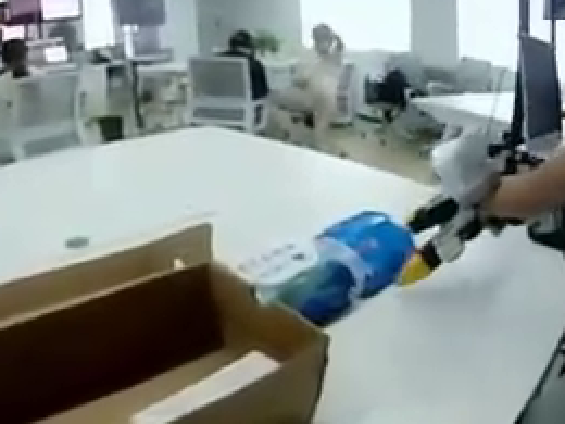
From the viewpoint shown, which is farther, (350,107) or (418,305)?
(350,107)

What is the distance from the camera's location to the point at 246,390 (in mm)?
279

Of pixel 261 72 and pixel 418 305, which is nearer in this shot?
pixel 418 305

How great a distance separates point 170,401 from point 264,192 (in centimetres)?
61.4

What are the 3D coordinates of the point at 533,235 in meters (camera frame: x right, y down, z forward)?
(0.465, 0.032, 0.747)

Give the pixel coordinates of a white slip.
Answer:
(205,390)

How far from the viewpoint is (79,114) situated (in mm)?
2569

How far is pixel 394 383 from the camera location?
1.357 feet

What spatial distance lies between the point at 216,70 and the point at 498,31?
3.239 meters

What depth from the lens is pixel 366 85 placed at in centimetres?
499.0

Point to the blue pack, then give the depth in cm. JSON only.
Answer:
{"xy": [355, 259], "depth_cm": 53.5}

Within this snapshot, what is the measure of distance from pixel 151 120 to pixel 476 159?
4.432 m

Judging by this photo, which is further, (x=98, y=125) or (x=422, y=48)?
(x=422, y=48)

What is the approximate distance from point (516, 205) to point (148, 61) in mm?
4577

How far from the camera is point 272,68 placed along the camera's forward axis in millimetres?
4082

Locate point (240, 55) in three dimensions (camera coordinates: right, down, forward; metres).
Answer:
(-0.268, -1.167, 3.313)

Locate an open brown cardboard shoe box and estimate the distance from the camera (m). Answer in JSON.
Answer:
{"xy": [105, 394], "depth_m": 0.362}

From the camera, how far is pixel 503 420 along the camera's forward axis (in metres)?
0.368

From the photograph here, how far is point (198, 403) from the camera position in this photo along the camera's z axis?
290 millimetres

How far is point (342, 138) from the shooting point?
15.523 feet
